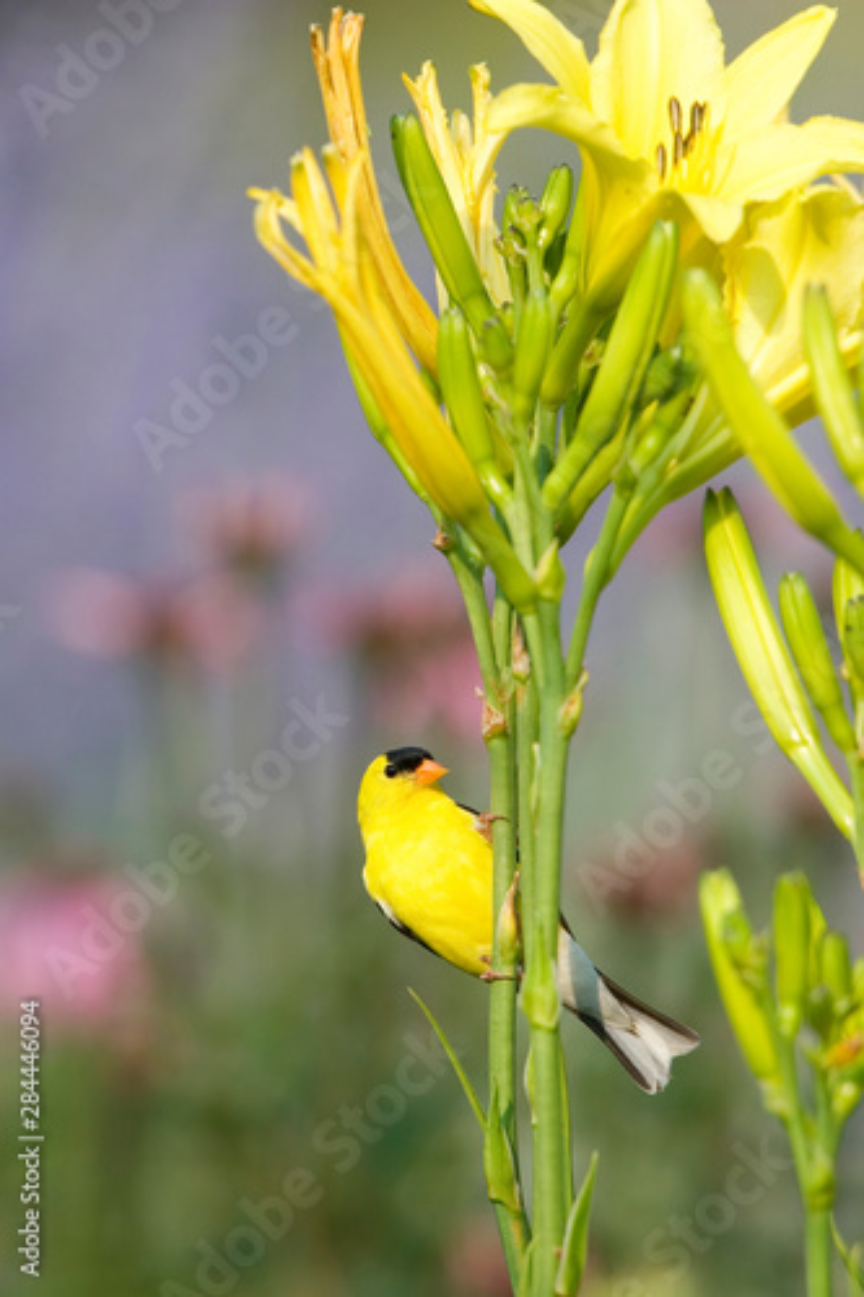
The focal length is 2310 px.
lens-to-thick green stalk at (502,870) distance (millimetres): 544
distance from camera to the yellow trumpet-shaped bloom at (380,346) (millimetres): 514
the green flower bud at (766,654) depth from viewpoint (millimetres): 545
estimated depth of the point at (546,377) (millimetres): 541
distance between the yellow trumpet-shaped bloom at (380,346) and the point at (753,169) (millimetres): 102
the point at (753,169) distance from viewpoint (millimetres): 542
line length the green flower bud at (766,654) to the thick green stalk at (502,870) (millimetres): 81
